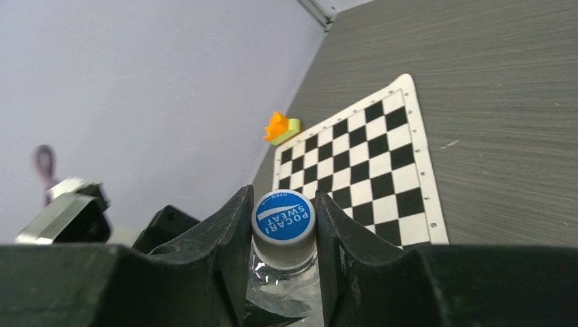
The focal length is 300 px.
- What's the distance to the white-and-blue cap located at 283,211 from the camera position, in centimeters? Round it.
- Estimated at 13 cm.
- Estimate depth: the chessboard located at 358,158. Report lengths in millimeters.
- The depth is 495 mm.
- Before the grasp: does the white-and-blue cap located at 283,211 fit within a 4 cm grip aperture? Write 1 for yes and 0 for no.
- 1
